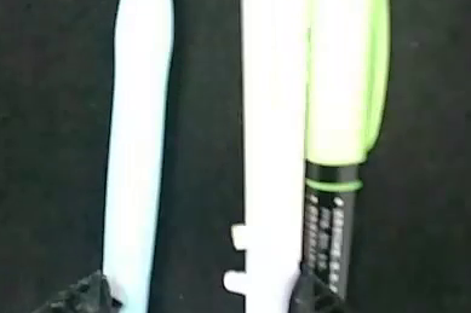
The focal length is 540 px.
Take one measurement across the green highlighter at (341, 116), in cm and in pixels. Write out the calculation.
Physical size ~ 1.8 cm
Edges: (306, 115), (380, 118)
Size in pixels = sqrt((380 - 306)**2 + (118 - 115)**2) = 74 px
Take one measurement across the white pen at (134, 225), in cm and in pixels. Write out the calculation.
Physical size ~ 1.3 cm
Edges: (104, 223), (156, 228)
Size in pixels = sqrt((156 - 104)**2 + (228 - 223)**2) = 52 px
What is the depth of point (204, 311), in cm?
14.8
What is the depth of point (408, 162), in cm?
13.3
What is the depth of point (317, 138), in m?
0.124
